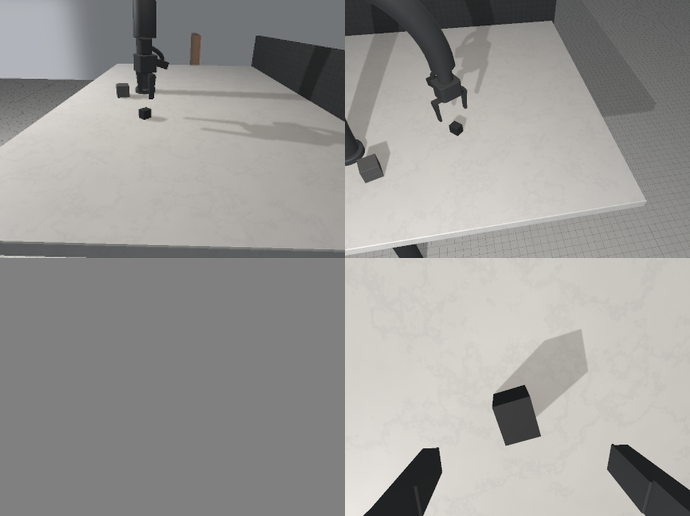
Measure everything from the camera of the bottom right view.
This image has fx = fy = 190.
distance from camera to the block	13 cm
